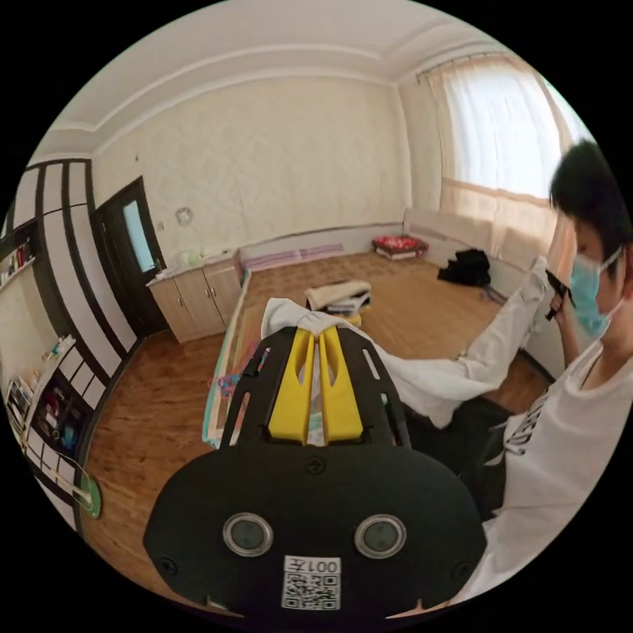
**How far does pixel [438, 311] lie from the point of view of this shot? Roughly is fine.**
1.1 m

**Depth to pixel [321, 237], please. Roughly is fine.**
2.1 m

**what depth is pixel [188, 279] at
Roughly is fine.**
1.6 m

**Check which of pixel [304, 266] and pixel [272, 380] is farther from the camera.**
pixel [304, 266]

